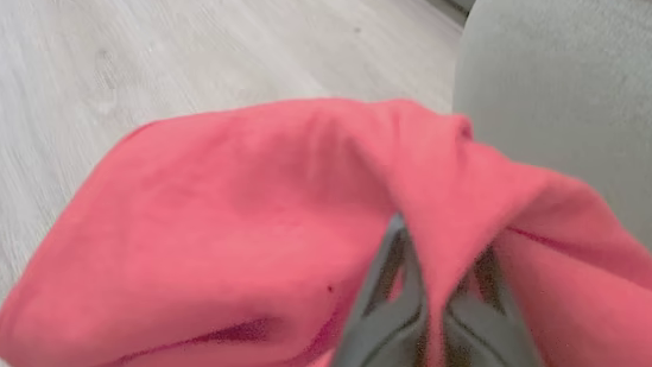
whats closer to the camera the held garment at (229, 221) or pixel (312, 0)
The held garment at (229, 221).
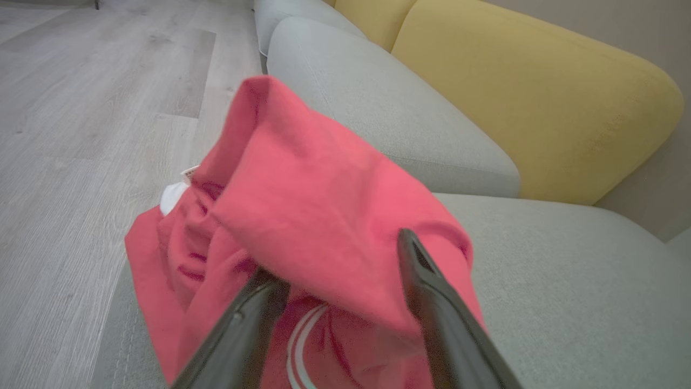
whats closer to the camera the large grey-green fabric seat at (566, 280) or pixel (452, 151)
The large grey-green fabric seat at (566, 280).
